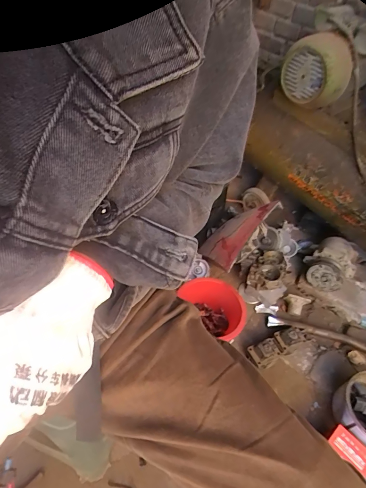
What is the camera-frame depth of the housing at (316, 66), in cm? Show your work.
Edges: (316, 32), (316, 108)
Actual size across the line of sight ≈ 18.1 cm
Size in pixels = 108 − 32 = 76 px
Focal length ≈ 330 px
Distance from the camera = focal length × actual size ÷ size in pixels = 330 × 18.1 ÷ 76 = 78.6 cm
